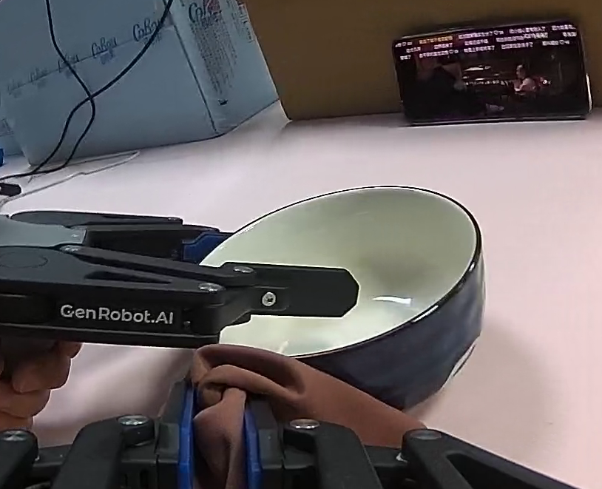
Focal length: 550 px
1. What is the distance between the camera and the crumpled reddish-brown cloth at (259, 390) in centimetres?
13.0 centimetres
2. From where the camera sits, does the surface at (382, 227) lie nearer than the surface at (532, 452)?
nope
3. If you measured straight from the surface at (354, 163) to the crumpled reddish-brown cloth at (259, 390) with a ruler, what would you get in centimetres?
32.2 centimetres
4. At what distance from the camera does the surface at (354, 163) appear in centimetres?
43.3 centimetres
